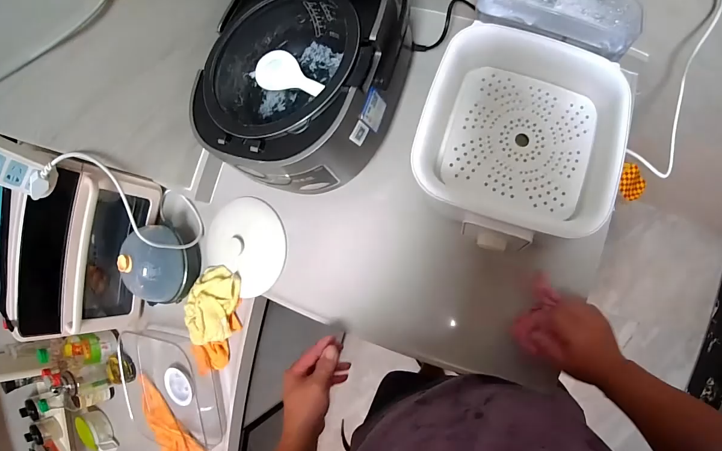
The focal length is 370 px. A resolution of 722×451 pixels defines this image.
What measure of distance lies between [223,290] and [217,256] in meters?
0.073

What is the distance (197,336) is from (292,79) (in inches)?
18.04

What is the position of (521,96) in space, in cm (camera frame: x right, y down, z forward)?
(21.6, -18.2, 45.6)

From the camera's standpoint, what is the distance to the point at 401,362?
1.293 meters

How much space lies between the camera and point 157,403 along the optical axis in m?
0.682

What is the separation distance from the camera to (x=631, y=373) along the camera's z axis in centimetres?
34.2

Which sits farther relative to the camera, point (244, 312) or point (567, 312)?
point (244, 312)

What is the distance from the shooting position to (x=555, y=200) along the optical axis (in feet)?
1.417

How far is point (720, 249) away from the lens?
97.2 cm

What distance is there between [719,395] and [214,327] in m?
1.856

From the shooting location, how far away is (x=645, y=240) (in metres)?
1.090

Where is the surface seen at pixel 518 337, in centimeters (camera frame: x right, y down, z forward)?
(21.3, 15.7, 46.3)

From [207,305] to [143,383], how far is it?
0.316 metres

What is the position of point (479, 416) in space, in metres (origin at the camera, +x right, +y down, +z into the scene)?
(0.107, 0.188, 0.313)

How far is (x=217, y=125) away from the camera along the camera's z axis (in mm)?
460

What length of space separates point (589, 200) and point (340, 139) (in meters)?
0.321

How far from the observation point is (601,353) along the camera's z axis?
0.366 m

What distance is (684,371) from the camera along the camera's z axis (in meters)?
0.969

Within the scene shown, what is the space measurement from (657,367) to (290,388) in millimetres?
1389
